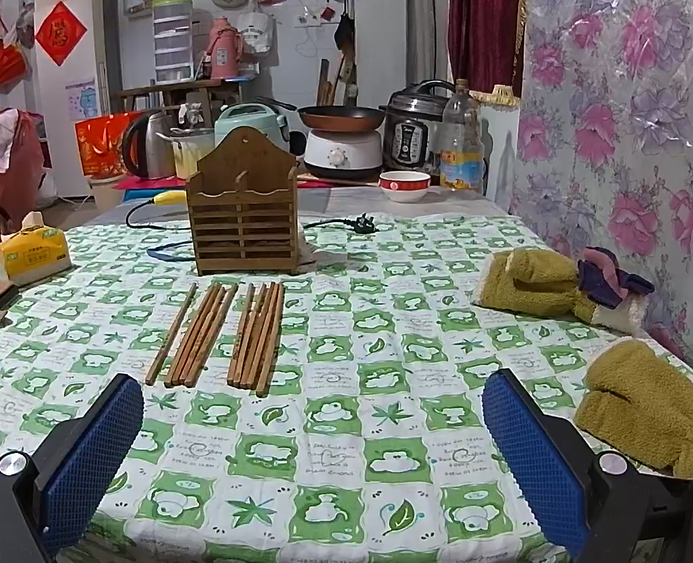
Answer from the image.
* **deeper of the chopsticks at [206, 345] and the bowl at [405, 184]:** the bowl
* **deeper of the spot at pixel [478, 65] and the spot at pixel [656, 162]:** the spot at pixel [478, 65]
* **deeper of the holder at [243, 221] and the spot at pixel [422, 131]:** the spot at pixel [422, 131]
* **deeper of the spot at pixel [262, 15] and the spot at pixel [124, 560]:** the spot at pixel [262, 15]
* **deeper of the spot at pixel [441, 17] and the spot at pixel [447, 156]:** the spot at pixel [441, 17]
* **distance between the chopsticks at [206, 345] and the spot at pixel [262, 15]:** 251.3 centimeters
